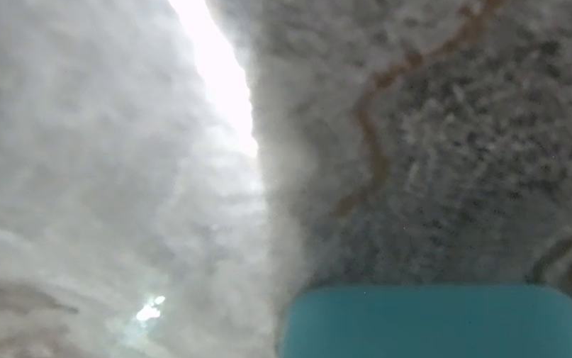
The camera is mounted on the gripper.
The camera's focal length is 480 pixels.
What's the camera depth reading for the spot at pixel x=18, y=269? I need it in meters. 0.089
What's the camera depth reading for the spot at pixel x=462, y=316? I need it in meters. 0.068
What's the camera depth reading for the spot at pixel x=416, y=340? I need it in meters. 0.068
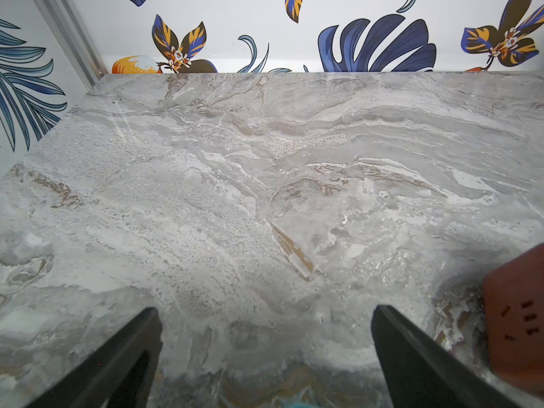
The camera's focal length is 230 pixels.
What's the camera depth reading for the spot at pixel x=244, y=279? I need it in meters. 0.166
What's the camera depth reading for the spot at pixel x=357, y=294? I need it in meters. 0.161
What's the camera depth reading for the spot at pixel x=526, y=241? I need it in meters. 0.186
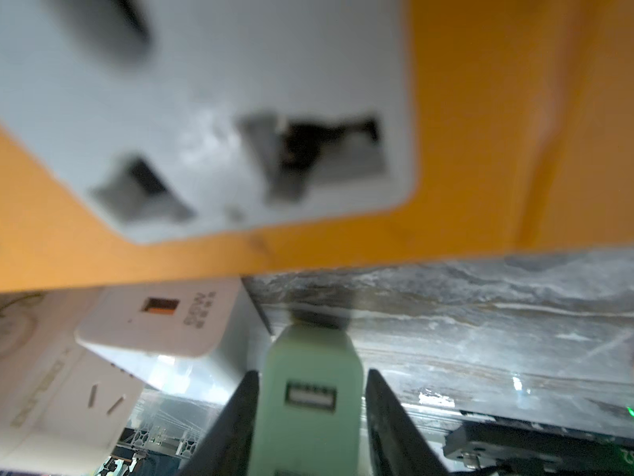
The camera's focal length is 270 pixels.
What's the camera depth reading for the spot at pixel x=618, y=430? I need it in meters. 0.135
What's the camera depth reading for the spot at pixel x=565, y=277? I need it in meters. 0.066
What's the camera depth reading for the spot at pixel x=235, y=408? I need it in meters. 0.075
